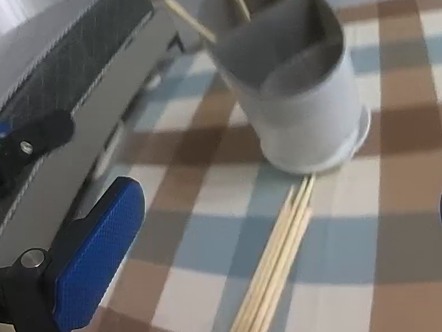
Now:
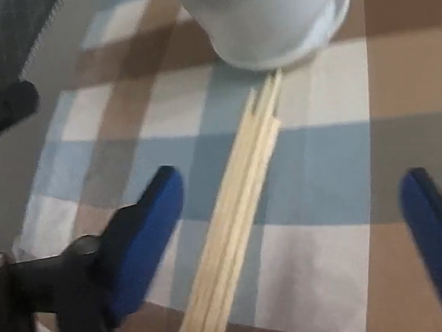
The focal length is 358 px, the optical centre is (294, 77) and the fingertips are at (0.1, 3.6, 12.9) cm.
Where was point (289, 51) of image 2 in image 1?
[322, 162]
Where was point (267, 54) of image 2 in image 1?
[306, 162]
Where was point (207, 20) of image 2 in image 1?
[266, 133]
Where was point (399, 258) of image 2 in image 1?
[394, 309]
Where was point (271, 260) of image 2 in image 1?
[297, 309]
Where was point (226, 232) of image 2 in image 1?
[264, 289]
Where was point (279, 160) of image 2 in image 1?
[308, 239]
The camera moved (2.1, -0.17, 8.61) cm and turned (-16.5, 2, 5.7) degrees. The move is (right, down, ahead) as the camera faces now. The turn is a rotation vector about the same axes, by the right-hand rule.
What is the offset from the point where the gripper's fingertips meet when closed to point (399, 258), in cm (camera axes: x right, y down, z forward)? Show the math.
Match in image 1: (394, 309)
Lens distortion: too large to triangulate
Estimated depth: about 16.1 cm
Right of the camera: about 5.4 cm
Down from the camera: about 9.3 cm
From the fingertips = (right, down, depth) - fingertips = (5.4, 9.3, 16.1) - (0.1, 3.6, 12.9) = (5.3, 5.7, 3.2) cm
Between the fingers? no
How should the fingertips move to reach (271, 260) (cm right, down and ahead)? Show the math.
Match in image 1: (297, 309)
Lens distortion: too large to triangulate
Estimated depth: about 18.3 cm
Right of the camera: about -1.3 cm
Down from the camera: about 10.3 cm
From the fingertips = (right, down, depth) - fingertips = (-1.3, 10.3, 18.3) - (0.1, 3.6, 12.9) = (-1.4, 6.7, 5.4) cm
Between the fingers? no
